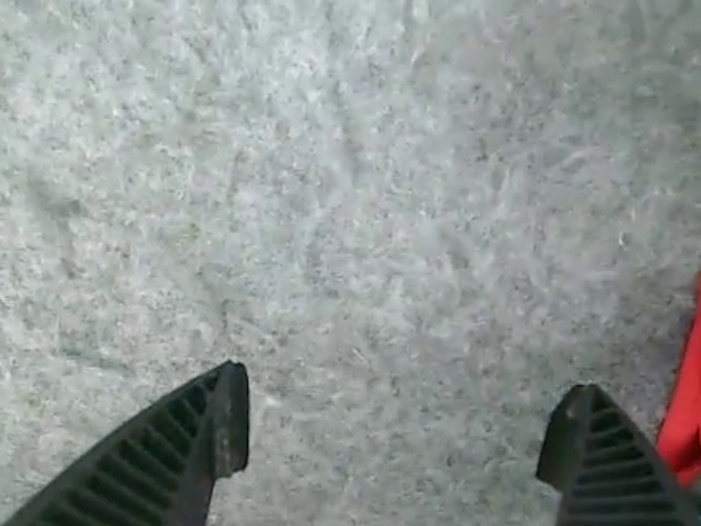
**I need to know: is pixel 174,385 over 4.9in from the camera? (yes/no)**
yes

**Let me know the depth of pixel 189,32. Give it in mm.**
Maybe 194mm.

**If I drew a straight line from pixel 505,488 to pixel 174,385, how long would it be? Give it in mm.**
Somewhere around 124mm.

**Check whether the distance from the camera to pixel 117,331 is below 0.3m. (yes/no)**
yes

